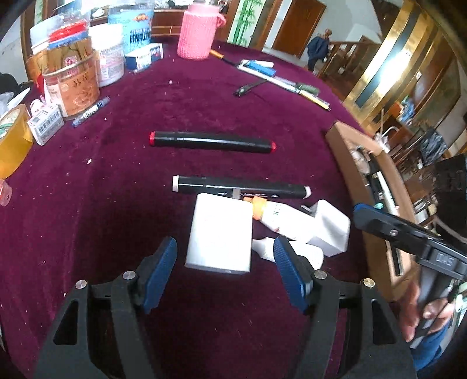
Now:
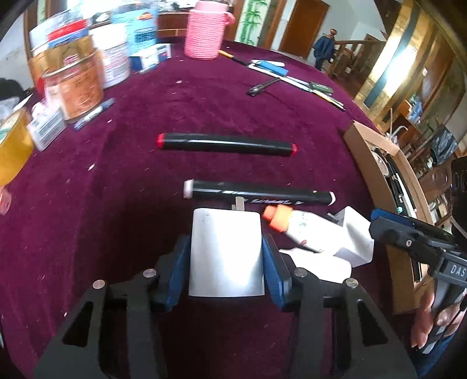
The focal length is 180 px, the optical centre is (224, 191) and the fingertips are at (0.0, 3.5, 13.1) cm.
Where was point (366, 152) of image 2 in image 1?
[345, 151]
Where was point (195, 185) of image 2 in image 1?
[181, 180]
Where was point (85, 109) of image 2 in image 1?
[83, 107]
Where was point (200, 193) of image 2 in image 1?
[186, 186]
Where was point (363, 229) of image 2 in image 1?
[337, 221]
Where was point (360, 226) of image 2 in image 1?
[334, 218]
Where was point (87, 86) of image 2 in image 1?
[85, 85]
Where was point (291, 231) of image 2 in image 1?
[264, 219]
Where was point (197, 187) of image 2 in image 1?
[183, 182]
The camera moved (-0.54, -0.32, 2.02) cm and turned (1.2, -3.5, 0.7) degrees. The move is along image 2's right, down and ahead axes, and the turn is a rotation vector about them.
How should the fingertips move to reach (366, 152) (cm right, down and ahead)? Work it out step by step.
Match in image 1: (345, 151)
Lens distortion: too large to triangulate
Depth ≈ 20.3 cm
Right of the camera ≈ 21.3 cm
Down from the camera ≈ -5.9 cm
Offset = (right, down, depth) − fingertips = (21.3, -5.9, 20.3) − (0.0, 3.5, 13.1) = (21.3, -9.4, 7.2) cm
Between the fingers? no
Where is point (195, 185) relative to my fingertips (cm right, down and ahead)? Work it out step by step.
Match in image 1: (181, 180)
Lens distortion: small
With the camera's turn undone = (181, 180) rotated by (-1.2, 3.5, -0.7) degrees = (192, 184)
Parallax in x = 192 − 195 = -3 px, too small to triangulate
Depth ≈ 13.8 cm
Right of the camera = (x − centre x) × depth / focal length = (195 − 224) × 13.8 / 180 = -2.2 cm
Down from the camera = (y − centre y) × depth / focal length = (185 − 191) × 13.8 / 180 = -0.5 cm
Offset = (right, down, depth) − fingertips = (-2.2, -0.5, 13.8) − (0.0, 3.5, 13.1) = (-2.2, -4.0, 0.7) cm
Between the fingers? no
